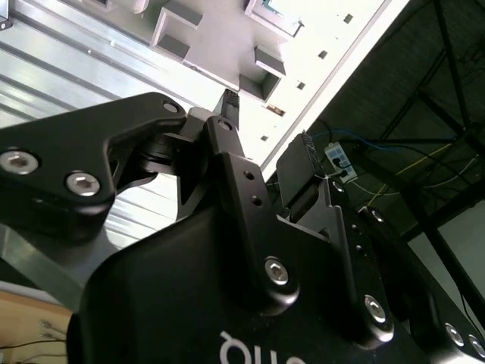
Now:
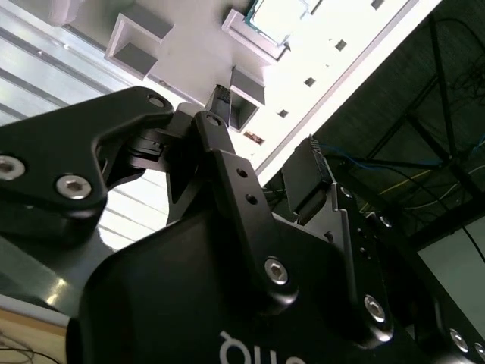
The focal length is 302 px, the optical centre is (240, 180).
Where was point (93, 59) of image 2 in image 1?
[136, 52]
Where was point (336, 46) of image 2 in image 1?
[344, 20]
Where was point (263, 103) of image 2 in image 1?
[284, 74]
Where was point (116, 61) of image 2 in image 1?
[159, 48]
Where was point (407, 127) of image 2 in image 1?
[419, 104]
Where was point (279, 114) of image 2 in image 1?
[297, 87]
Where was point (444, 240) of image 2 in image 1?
[465, 214]
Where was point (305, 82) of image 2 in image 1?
[319, 55]
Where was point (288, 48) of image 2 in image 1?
[302, 25]
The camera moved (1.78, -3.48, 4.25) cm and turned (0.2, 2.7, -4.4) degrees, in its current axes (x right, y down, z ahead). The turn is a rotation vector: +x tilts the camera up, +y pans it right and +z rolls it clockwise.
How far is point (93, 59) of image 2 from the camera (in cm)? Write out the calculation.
Match in image 1: (136, 52)
Lens distortion: small
Without the rotation = (136, 52) rotated by (-0.2, -2.7, 4.4) degrees = (130, 43)
Shift in x = 130 − 93 = 37 px
Pixels from centre = 130 − 240 = -110 px
Depth = (focal length × move right − pixels from centre × move ahead) ÷ shift = (302 × 1.78 − (-110) × 4.25) ÷ 37 = (537.56 − (-467.5)) ÷ 37 = 1005.06 ÷ 37 = 27.2 cm
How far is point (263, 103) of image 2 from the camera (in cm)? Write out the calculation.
Match in image 1: (284, 74)
Lens distortion: small
Without the rotation = (284, 74) rotated by (-0.2, -2.7, 4.4) degrees = (277, 79)
Shift in y = 79 − 103 = -24 px
Pixels from centre = 79 − 180 = -101 px
Depth = (focal length × move down − pixels from centre × move ahead) ÷ shift = (302 × (-3.48) − (-101) × 4.25) ÷ (-24) = (-1050.96 − (-429.25)) ÷ (-24) = -621.71 ÷ (-24) = 25.9 cm
